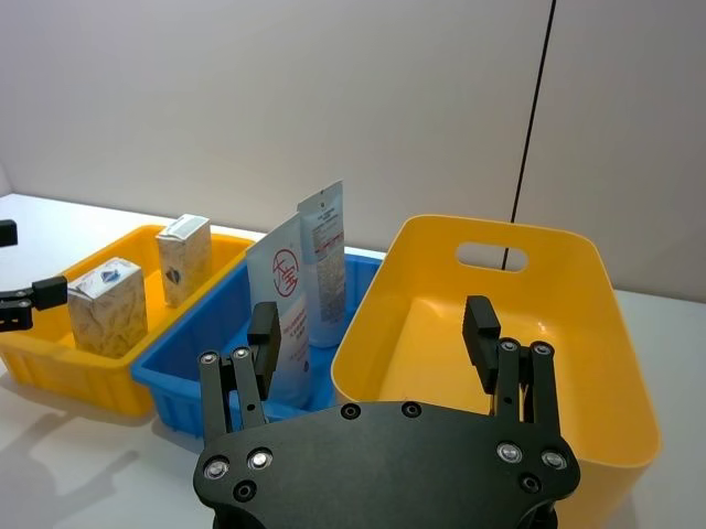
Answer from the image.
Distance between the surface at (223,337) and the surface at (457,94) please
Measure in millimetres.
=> 394 millimetres.
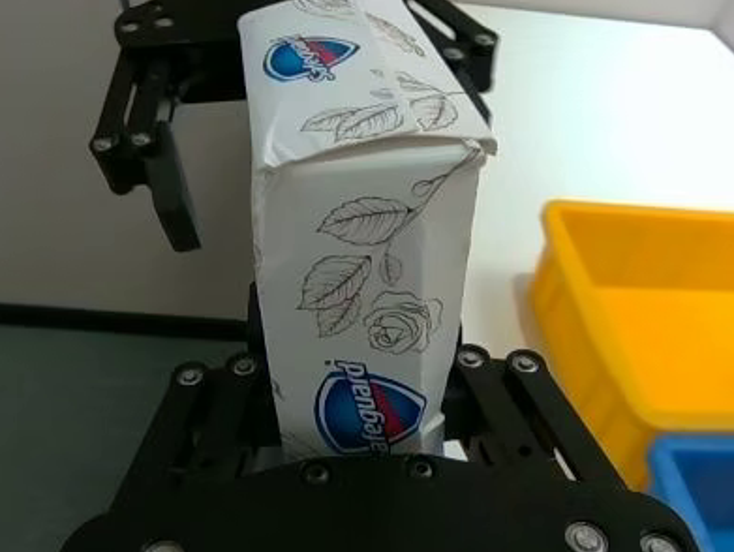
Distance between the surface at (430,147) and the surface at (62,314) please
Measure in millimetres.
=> 1274 millimetres.
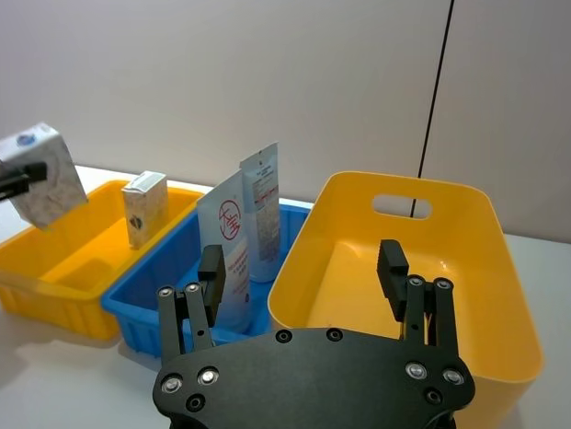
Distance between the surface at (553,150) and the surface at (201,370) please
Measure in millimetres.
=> 576 millimetres.
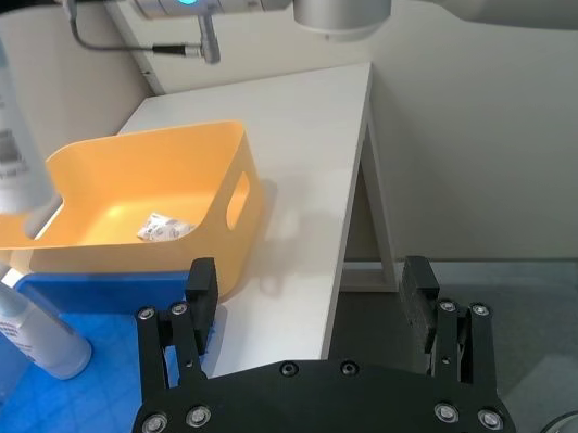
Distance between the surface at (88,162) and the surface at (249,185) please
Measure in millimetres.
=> 217 millimetres.
